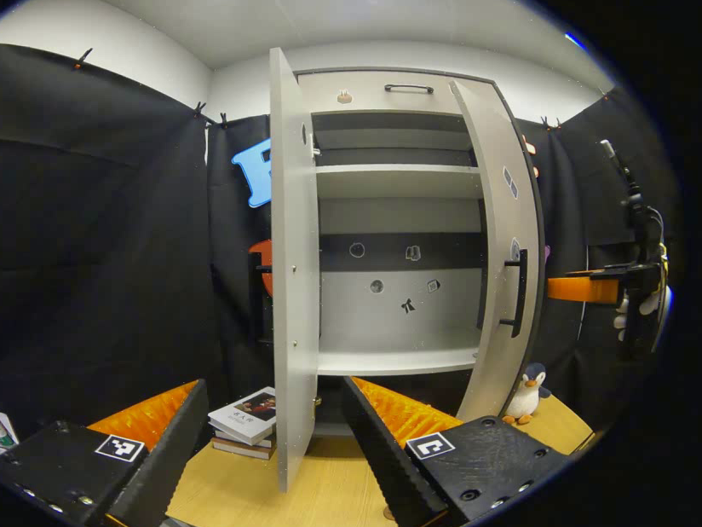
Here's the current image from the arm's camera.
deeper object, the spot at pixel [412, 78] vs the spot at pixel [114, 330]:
The spot at pixel [114, 330].
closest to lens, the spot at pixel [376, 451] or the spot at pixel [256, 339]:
The spot at pixel [376, 451].
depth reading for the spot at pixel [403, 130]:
58.3 centimeters.
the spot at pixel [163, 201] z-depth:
74.8 centimeters.
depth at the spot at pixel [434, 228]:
74.4 centimeters.
